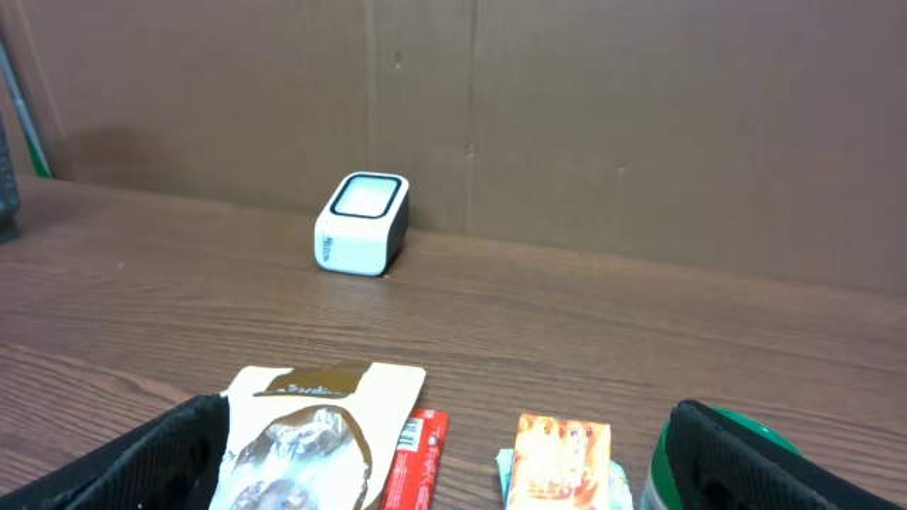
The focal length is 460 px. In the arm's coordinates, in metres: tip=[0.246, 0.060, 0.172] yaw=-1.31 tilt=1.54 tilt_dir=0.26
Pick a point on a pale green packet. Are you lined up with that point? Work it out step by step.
Pale green packet: pixel (618, 483)
Where the gripper would land, going straight down: below the picture
Error right in the picture ~ 0.093 m
Error up in the picture ~ 0.091 m
Picture right, in the arm's axes = (cos(yaw), sin(yaw)) = (cos(-1.31), sin(-1.31)) = (0.258, -0.966)
Picture up, in the arm's axes = (-sin(yaw), cos(yaw)) = (0.966, 0.258)
Move = error right * picture right + error up * picture up = 0.093 * (0.258, -0.966) + 0.091 * (0.966, 0.258) = (0.112, -0.066) m
New position = tip + move = (0.246, 0.060) + (0.112, -0.066) = (0.358, -0.006) m
Length of the move = sqrt(0.112**2 + (-0.066)**2) = 0.130 m
Lined up (within 0.02 m)? 0.130 >= 0.02, so no
